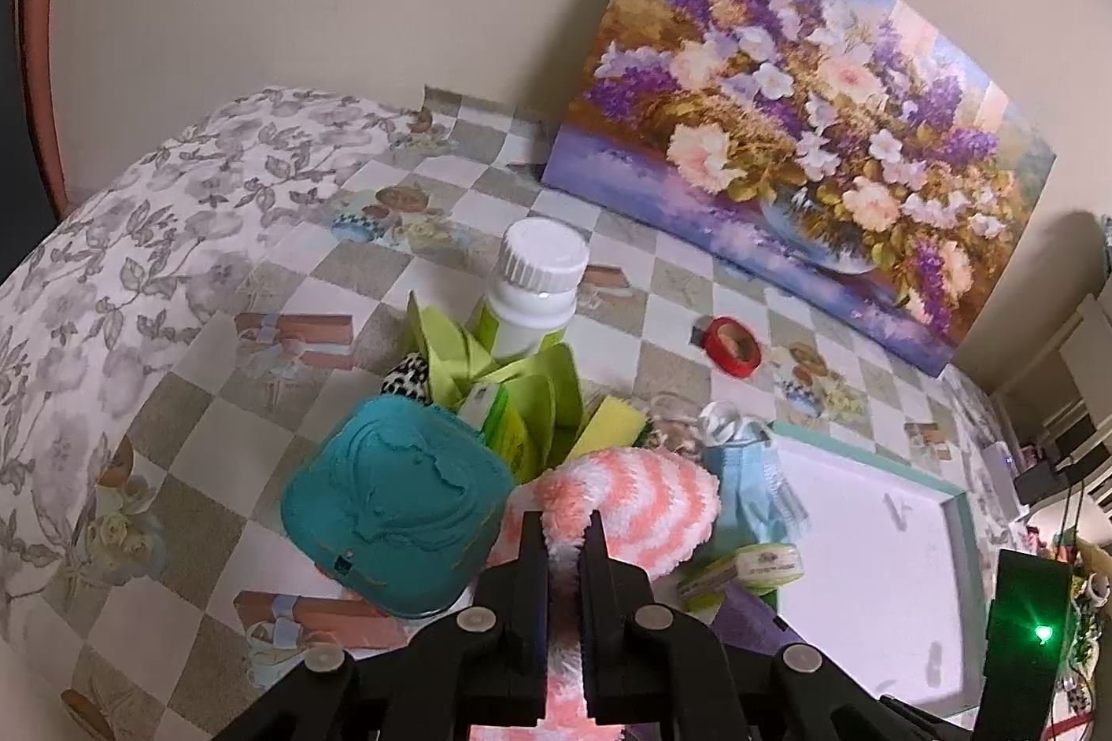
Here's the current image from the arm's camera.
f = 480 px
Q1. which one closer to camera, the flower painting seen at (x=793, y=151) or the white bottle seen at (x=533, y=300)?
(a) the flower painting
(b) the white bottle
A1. (b)

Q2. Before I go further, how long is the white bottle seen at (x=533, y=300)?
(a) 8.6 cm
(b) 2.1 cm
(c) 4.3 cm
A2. (a)

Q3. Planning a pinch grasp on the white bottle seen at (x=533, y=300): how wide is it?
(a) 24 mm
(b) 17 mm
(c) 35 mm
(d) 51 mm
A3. (d)

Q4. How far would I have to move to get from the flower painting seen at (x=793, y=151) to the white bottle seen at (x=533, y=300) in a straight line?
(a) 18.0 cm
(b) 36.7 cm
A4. (b)

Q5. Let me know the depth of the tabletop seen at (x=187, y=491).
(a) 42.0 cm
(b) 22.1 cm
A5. (b)

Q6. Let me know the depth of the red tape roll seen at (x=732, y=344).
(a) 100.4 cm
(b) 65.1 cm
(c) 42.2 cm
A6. (c)

